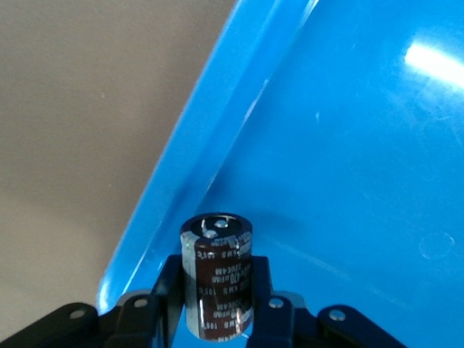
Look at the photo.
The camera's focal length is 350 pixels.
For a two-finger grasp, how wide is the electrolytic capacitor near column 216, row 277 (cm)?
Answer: About 2.8 centimeters.
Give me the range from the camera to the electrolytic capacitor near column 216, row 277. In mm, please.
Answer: About 138 millimeters from the camera.
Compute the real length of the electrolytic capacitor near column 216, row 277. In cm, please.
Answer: It's about 5.2 centimeters long.
